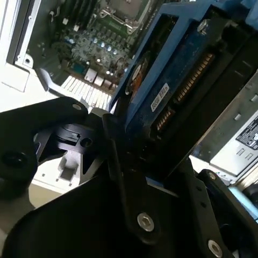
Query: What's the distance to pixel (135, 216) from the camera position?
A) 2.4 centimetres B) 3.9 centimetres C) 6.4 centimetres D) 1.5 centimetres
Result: C)
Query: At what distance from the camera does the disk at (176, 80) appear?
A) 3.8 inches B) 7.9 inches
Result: A)
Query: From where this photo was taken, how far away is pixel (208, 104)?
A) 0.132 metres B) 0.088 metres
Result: B)
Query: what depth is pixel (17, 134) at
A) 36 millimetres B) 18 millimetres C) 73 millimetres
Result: C)
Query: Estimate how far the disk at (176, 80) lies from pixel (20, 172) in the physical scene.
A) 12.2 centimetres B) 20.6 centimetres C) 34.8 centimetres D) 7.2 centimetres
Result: D)
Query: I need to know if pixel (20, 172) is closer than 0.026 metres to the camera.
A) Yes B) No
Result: B)
